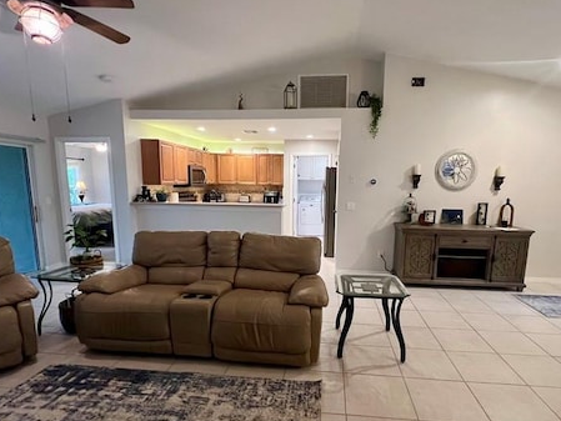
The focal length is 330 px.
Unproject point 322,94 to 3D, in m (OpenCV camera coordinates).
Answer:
(0.69, -1.78, 5.19)

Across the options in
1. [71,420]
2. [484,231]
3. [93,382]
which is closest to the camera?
[71,420]

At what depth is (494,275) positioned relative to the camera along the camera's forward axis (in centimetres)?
420

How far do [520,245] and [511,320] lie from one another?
1.31 meters

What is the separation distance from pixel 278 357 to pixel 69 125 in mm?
4968

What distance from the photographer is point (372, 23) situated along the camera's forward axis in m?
3.96

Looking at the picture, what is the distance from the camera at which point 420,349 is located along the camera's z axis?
8.87 feet

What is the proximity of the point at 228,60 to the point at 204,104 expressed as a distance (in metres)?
1.12

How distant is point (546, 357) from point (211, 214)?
185 inches

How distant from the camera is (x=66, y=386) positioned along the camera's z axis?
228 centimetres

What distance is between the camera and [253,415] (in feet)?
6.36

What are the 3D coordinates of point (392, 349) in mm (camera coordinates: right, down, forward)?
(992, 1218, 2711)

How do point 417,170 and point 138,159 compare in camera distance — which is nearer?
point 417,170

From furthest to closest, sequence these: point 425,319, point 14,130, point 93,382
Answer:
1. point 14,130
2. point 425,319
3. point 93,382

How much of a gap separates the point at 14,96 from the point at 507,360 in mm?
6252

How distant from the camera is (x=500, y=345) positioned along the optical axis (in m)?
2.75

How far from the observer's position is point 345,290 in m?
2.56

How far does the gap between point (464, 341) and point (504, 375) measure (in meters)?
0.53

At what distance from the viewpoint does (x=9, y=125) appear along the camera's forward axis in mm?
4807

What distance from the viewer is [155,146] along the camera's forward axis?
5.63 m

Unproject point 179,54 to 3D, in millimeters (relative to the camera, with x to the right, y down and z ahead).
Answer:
(-1204, -1876, 4229)

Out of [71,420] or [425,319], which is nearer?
[71,420]

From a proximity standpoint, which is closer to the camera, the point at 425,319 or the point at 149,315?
the point at 149,315
